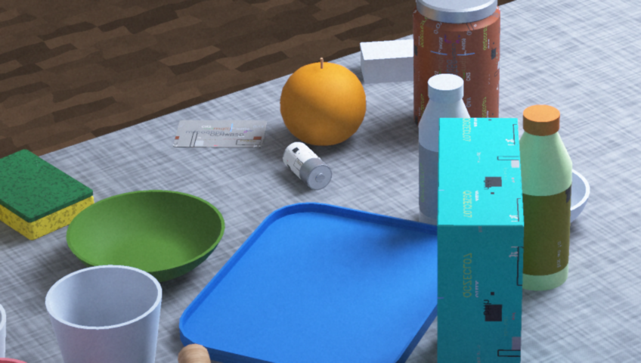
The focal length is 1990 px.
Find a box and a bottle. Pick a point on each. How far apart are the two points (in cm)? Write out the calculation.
Box: at (479, 241), depth ≈ 138.2 cm
Bottle: at (545, 199), depth ≈ 162.3 cm
Offset in the image plane ≈ 7.8 cm
Depth offset = 162.3 - 138.2 = 24.1 cm
Straight-line distance = √(offset in the image plane² + depth offset²) = √(7.8² + 24.1²) = 25.3 cm
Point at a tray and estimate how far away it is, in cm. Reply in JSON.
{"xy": [320, 290], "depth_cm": 167.2}
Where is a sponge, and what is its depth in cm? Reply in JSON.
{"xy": [38, 195], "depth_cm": 178.2}
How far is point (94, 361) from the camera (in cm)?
151.1
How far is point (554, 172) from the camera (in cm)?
161.5
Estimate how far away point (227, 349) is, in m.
1.601
